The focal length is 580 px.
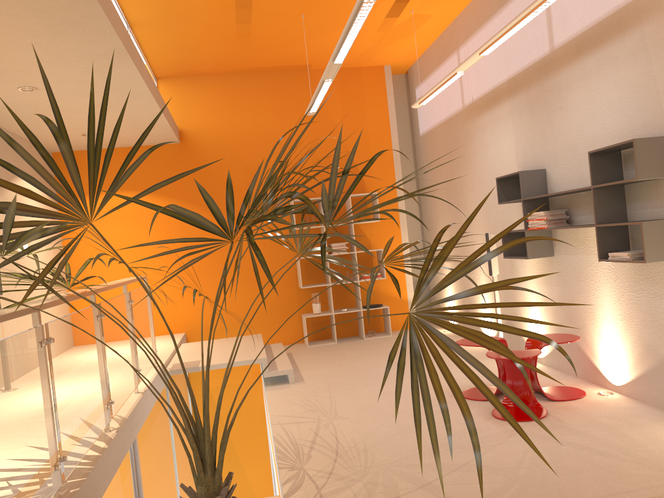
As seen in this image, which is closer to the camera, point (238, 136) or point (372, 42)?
point (372, 42)

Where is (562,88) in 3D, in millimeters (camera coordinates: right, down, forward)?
(1909, -1329, 4763)

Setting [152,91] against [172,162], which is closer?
[152,91]

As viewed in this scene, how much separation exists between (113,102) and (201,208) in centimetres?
254

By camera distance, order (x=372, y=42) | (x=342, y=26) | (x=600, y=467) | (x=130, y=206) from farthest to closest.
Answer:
(x=130, y=206)
(x=372, y=42)
(x=342, y=26)
(x=600, y=467)

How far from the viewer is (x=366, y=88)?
8.30 meters

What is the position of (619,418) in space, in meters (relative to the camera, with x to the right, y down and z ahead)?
(1.95, 1.15, 3.91)

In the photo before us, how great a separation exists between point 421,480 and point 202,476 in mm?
1261

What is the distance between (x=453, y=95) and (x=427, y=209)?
6.29ft

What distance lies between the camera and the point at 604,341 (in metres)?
4.56

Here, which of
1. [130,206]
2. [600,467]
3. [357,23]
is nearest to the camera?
[600,467]

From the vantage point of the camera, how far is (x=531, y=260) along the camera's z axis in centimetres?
558

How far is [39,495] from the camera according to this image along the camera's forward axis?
2.35 meters

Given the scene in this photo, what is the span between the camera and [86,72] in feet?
15.1

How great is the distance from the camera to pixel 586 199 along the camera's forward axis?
15.1ft

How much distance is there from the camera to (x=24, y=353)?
2343mm

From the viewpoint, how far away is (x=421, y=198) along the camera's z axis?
343 inches

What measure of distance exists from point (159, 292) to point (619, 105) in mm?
6013

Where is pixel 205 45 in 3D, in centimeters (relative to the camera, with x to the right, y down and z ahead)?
(-150, -241, 680)

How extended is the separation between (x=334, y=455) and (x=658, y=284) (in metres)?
2.46

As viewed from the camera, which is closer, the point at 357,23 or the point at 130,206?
the point at 357,23

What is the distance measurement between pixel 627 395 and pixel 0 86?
555 cm

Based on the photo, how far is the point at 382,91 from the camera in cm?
834
